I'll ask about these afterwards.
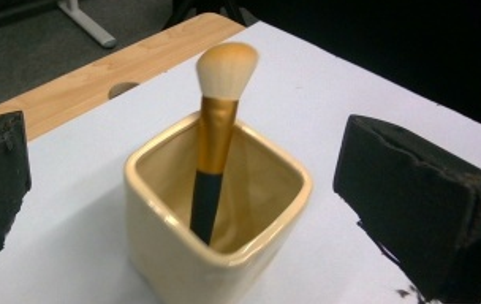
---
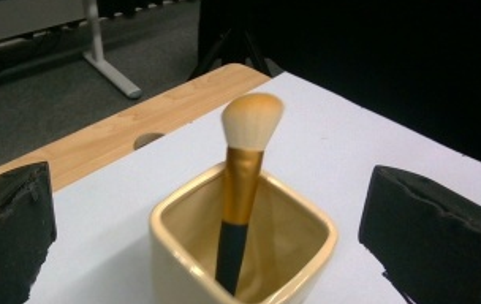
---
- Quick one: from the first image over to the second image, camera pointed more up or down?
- Up.
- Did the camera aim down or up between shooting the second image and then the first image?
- Down.
